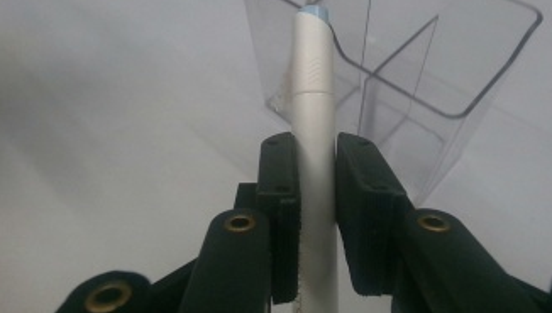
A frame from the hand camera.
* **viewer distance to the point at 53,5:** 35.7 centimetres
* **viewer distance to the white pen at pixel 315,126:** 8.6 centimetres
* **viewer distance to the point at 527,202:** 21.0 centimetres
* **viewer distance to the point at 532,210:** 20.7 centimetres
* **viewer distance to the point at 549,46:** 27.4 centimetres
* **viewer distance to the point at 408,4:** 18.8 centimetres
